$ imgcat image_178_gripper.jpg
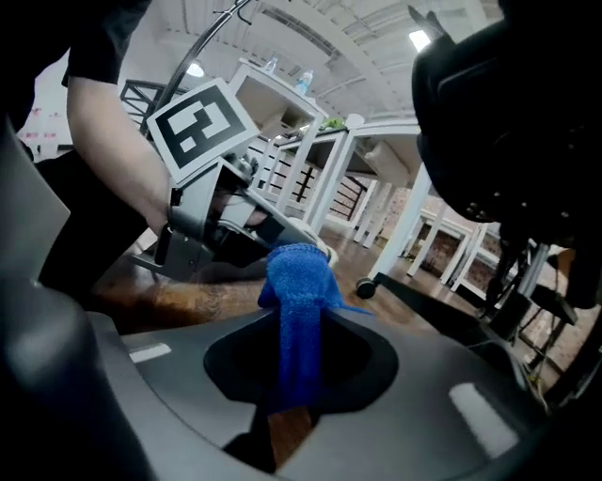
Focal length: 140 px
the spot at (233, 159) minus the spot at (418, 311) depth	-5.8 in
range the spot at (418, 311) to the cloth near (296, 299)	12.9 in
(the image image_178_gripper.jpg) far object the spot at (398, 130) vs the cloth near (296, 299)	the spot at (398, 130)
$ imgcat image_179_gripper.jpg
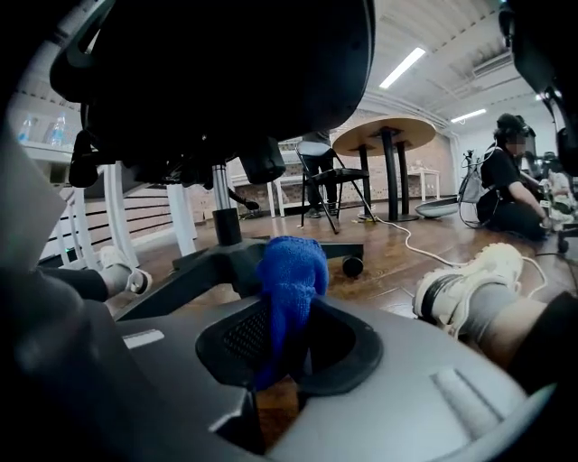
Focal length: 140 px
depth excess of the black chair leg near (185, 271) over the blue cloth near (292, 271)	3.7 in
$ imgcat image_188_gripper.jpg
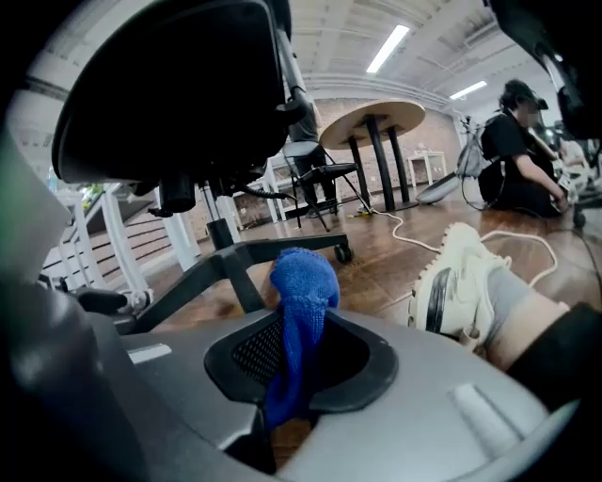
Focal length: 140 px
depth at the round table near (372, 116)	31.4 in
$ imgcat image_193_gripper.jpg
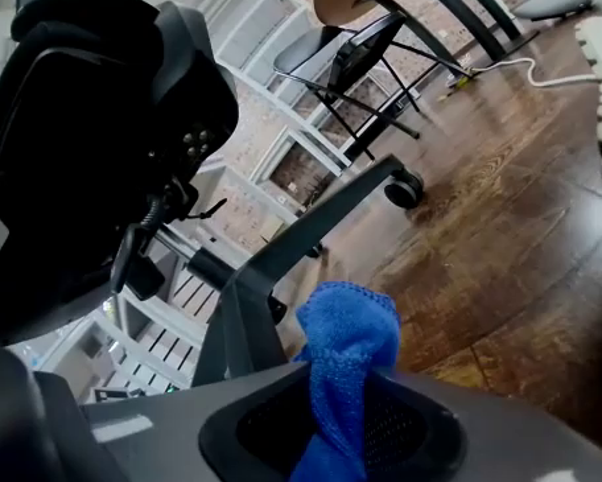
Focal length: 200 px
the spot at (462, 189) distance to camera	8.8 in
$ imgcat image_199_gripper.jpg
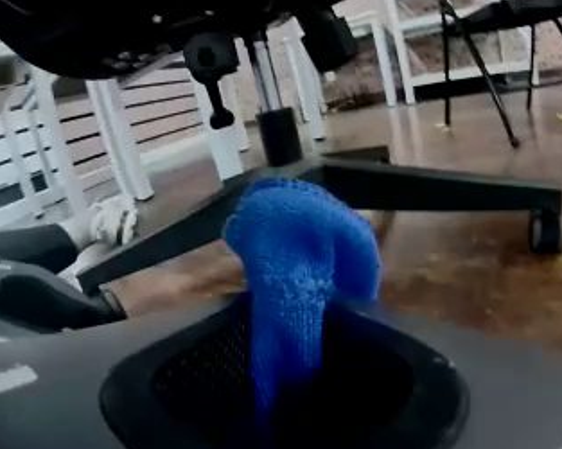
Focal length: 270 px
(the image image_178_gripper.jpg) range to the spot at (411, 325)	13.7 in
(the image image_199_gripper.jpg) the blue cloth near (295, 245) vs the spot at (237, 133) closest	the blue cloth near (295, 245)
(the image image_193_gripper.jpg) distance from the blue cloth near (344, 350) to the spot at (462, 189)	10.9 in
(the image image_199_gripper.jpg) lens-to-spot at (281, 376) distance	4.2 in
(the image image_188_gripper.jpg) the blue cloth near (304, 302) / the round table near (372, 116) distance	49.9 in
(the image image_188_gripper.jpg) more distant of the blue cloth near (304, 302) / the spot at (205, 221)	the spot at (205, 221)
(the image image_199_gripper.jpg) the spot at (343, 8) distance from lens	81.7 in
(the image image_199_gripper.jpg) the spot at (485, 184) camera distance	10.4 in
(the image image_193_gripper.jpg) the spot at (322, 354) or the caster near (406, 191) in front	the spot at (322, 354)
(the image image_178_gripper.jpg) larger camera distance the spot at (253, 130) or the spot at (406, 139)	the spot at (406, 139)
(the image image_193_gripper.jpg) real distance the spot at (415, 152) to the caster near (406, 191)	11.8 in
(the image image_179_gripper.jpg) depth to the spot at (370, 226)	35.9 in
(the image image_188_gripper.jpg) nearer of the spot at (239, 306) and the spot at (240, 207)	the spot at (239, 306)
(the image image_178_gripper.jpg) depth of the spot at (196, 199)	3.2 in
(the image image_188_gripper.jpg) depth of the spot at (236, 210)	105.2 in
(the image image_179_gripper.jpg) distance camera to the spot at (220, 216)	9.5 in
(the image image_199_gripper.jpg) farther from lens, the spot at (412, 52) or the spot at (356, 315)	the spot at (412, 52)
